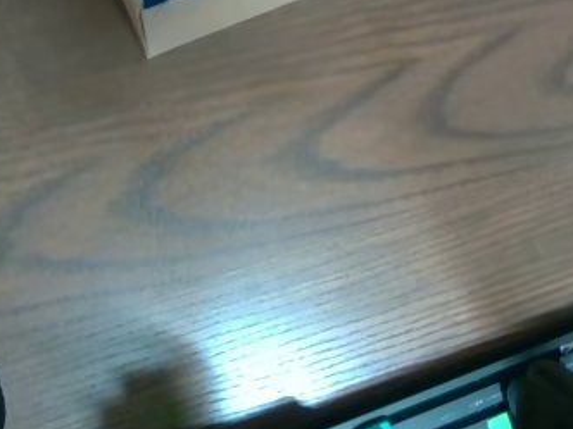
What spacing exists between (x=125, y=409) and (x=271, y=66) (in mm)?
239

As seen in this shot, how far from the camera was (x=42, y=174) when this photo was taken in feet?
1.111

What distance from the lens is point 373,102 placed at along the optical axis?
378 millimetres

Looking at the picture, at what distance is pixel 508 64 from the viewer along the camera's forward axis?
1.297 ft

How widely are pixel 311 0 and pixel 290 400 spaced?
10.40 inches

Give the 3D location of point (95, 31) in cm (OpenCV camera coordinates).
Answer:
(-12.0, -11.5, 34.2)

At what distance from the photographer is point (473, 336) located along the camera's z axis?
39.6 centimetres

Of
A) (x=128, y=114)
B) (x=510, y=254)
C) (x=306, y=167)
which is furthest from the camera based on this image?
(x=510, y=254)

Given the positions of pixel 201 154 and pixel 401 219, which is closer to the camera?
pixel 201 154

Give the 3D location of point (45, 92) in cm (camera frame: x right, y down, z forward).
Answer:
(-15.0, -7.6, 33.8)

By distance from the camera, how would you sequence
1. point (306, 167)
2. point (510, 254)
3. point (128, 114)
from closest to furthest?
point (128, 114) < point (306, 167) < point (510, 254)

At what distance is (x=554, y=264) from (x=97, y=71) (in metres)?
0.338

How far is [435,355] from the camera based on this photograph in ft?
1.283

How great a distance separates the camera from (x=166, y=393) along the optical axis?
35.7 centimetres

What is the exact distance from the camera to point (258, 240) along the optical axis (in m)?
0.365

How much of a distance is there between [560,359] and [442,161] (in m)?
0.155

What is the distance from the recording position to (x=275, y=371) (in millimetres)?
370

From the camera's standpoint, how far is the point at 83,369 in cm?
34.7

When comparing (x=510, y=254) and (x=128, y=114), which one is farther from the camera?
(x=510, y=254)

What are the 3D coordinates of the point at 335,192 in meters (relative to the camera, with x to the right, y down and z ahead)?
(0.032, -0.015, 0.374)

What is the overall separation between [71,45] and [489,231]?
303mm

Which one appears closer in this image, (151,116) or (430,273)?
(151,116)

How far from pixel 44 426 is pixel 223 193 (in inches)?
7.20
